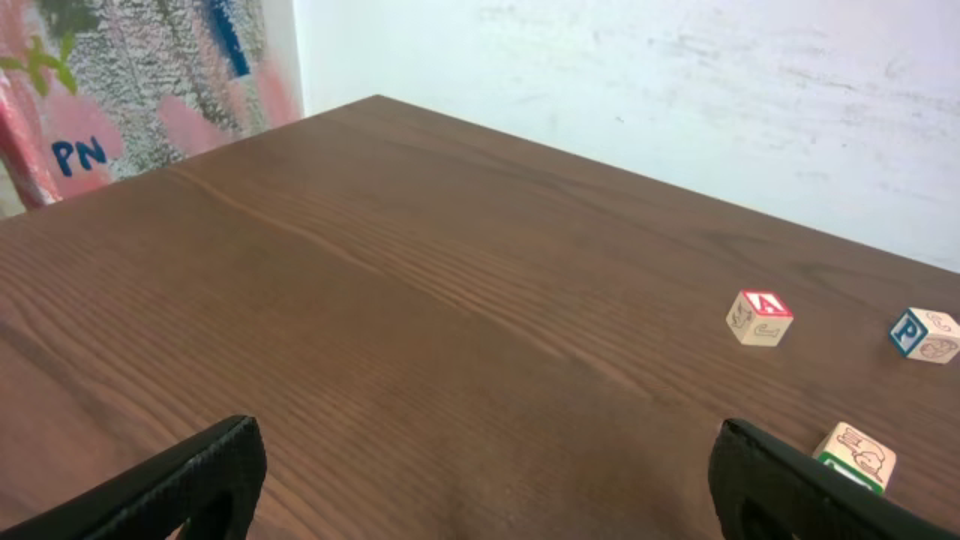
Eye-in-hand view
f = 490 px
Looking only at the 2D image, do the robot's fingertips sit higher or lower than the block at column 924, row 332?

In the 2D image, the robot's fingertips appear lower than the block at column 924, row 332.

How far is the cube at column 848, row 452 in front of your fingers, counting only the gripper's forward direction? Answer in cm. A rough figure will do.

The forward offset of the cube at column 848, row 452 from the gripper's fingertips along the gripper's pointing direction is 12 cm.

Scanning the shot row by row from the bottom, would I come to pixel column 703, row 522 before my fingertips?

Yes.

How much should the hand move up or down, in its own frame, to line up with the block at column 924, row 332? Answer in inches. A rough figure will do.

The up/down offset of the block at column 924, row 332 from the tool axis, in the gripper's own frame, is 5 in down.

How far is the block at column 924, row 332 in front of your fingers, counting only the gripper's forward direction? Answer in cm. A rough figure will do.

The forward offset of the block at column 924, row 332 from the gripper's fingertips along the gripper's pointing direction is 24 cm.

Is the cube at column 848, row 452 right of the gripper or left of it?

The cube at column 848, row 452 is positioned to the gripper's right.

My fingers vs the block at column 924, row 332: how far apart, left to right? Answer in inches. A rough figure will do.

To be in line with the block at column 924, row 332, the fingertips should slide 13 in right.

